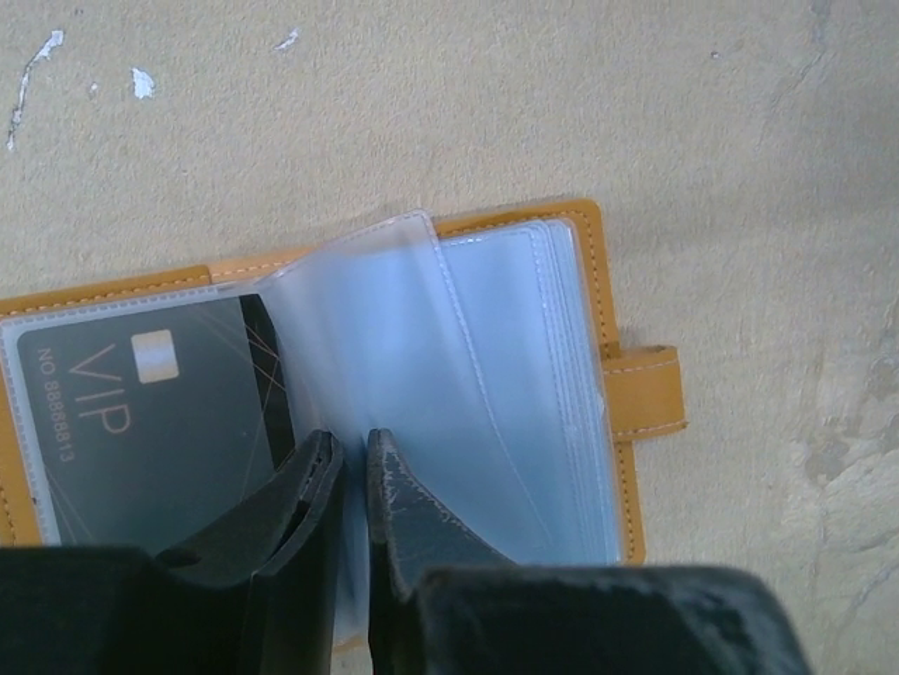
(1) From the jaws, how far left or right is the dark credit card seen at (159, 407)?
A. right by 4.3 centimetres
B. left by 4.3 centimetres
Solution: B
